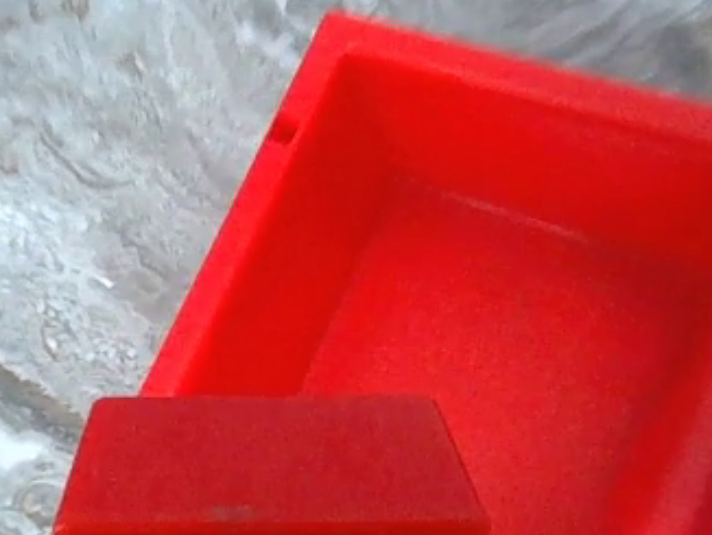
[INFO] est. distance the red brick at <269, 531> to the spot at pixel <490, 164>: 20 centimeters
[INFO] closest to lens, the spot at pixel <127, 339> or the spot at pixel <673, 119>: The spot at pixel <673, 119>
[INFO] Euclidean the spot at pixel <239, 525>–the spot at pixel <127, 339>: 24 centimeters
